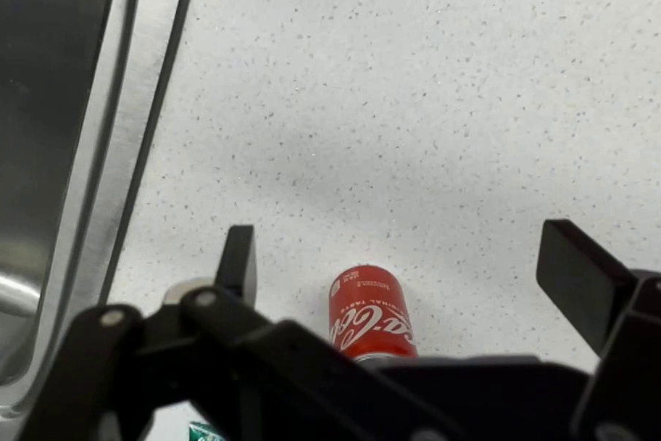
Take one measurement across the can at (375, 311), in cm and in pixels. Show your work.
Actual size: about 5.4 cm
Opposite edges: (328, 313), (406, 310)
Apparent size = sqrt((406 - 328)^2 + (313 - 310)^2) = 78 px
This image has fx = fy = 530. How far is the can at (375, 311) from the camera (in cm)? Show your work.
Distance from the camera = focal length * actual size / apparent size = 530 * 5.4 / 78 = 36.7 cm
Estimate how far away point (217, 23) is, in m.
0.343
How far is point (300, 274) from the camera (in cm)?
40.5
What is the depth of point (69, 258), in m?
0.392
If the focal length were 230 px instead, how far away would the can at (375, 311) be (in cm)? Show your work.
Distance from the camera = focal length * actual size / apparent size = 230 * 5.4 / 78 = 15.9 cm
